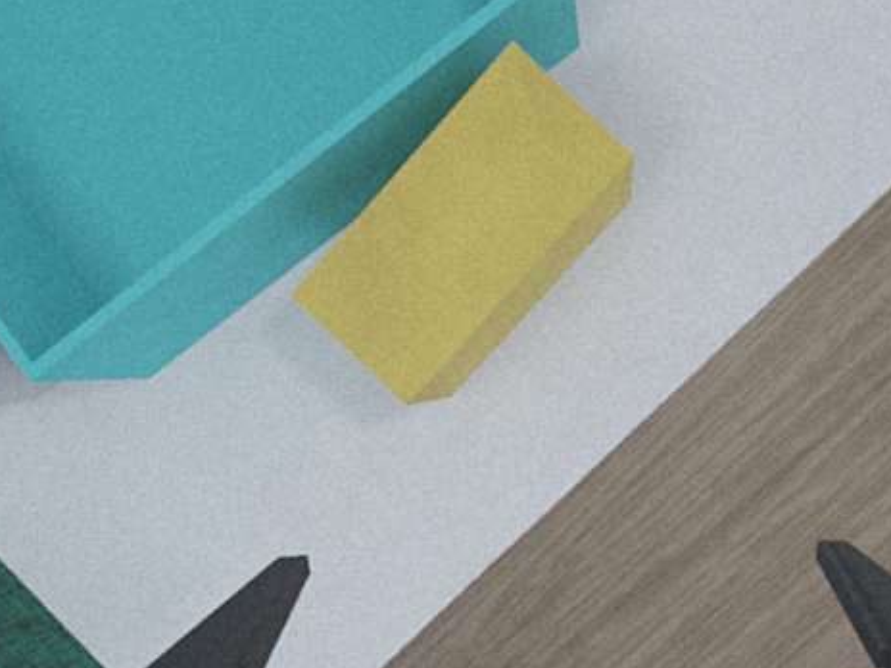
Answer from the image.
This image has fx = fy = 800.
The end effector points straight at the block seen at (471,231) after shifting 1.3 inches left and 1.5 inches up.
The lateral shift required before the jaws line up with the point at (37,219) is 10.0 inches left.
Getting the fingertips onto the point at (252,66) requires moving 5.7 inches left, 3.8 inches up and 11.0 inches forward.
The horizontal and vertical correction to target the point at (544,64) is 0.2 inches left and 3.9 inches up.
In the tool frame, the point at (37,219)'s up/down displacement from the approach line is 1.1 inches up.
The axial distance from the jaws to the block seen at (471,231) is 6.4 inches.
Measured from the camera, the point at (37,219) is 15.6 inches away.
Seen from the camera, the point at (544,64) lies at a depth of 14.6 inches.
